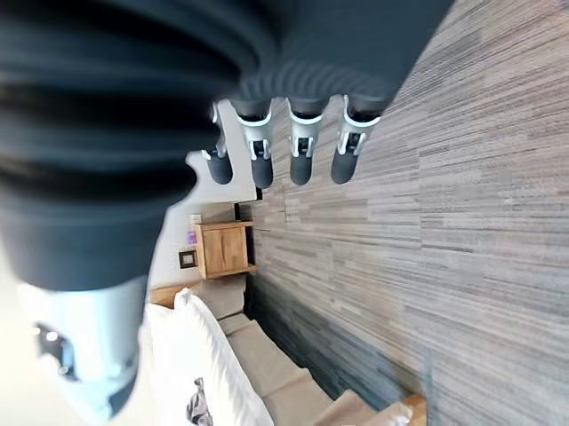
Compute the depth of pixel [249, 58] in camera coordinates. Report lengths in cm. The depth is 6.5 cm.
I need to know which is nearer the camera, pixel [131, 335] or pixel [515, 67]. Pixel [131, 335] is nearer.
Please report the distance between the lens and pixel [444, 37]. Report lengths in cm. It's about 65.6 cm away.
Is pixel [388, 22] or pixel [198, 331] the nearer one? Pixel [388, 22] sits closer.
